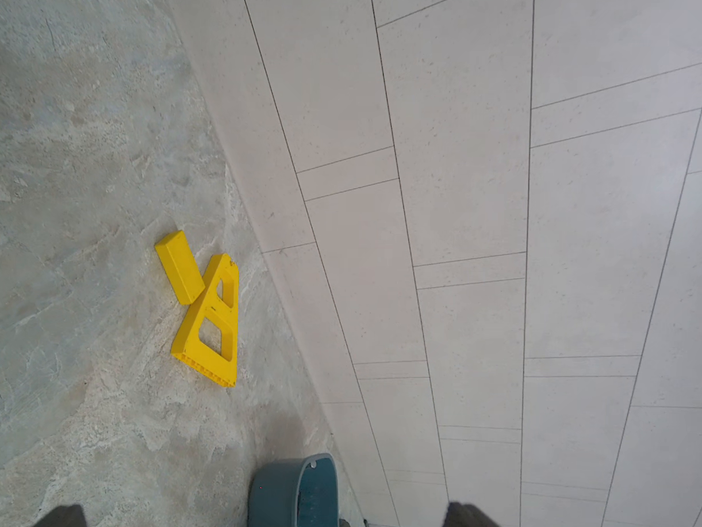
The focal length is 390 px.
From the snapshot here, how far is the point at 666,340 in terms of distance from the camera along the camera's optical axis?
0.570 meters

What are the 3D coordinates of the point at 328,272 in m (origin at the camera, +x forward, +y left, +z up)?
(0.575, 0.039, -0.015)

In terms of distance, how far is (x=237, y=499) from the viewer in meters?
0.388

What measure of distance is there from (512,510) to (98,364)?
862mm

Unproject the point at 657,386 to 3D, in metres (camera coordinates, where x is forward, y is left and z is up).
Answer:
(0.611, -0.400, -0.159)

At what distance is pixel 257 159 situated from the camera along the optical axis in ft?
1.624

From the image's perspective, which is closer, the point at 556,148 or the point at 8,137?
the point at 8,137

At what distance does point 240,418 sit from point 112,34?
0.373 meters

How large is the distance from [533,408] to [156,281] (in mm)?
609

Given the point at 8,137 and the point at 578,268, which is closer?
the point at 8,137

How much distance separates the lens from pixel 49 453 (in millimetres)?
196

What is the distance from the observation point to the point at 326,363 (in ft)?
2.229

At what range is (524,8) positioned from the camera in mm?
403

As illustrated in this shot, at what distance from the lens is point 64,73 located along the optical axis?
0.250 metres

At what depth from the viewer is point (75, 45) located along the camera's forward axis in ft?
0.862

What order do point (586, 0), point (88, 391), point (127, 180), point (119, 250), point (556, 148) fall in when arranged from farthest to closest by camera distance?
point (556, 148), point (586, 0), point (127, 180), point (119, 250), point (88, 391)

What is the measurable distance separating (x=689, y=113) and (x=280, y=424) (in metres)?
0.524

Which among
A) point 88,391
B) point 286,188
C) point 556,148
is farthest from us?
point 286,188

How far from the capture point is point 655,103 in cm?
43.4

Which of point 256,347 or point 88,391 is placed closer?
point 88,391

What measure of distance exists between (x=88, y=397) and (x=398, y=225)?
0.399m

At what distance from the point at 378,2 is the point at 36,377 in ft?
1.383

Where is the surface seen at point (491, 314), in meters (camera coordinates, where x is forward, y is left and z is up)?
(0.582, -0.185, -0.069)
